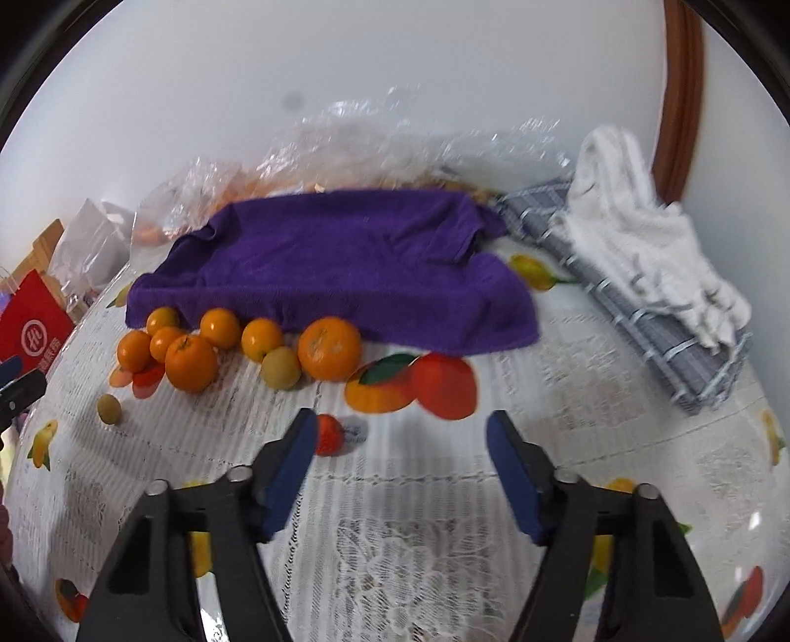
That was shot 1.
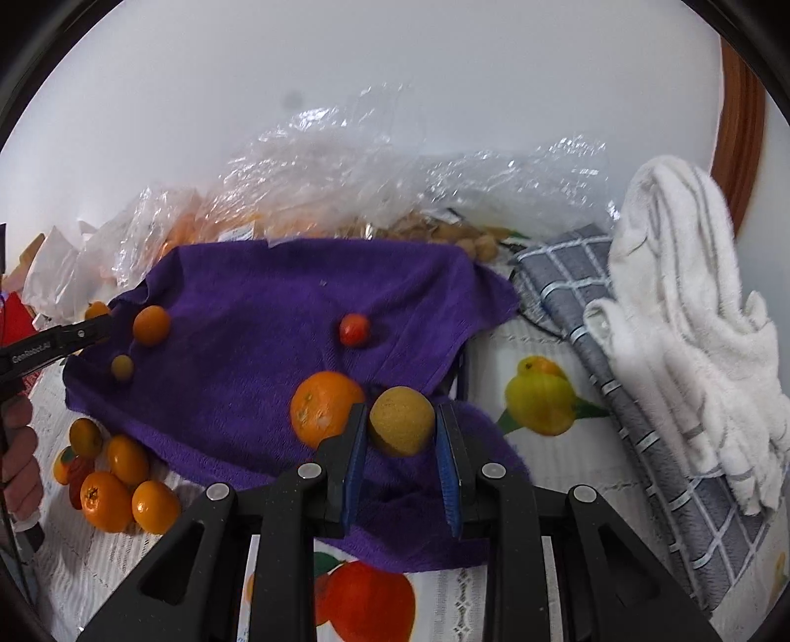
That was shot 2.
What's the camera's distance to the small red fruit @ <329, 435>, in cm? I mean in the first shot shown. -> Approx. 14.9 centimeters
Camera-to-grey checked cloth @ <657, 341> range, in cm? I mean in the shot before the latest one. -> Approx. 17.1 centimeters
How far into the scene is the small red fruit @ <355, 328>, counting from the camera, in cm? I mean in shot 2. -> Approx. 19.5 centimeters
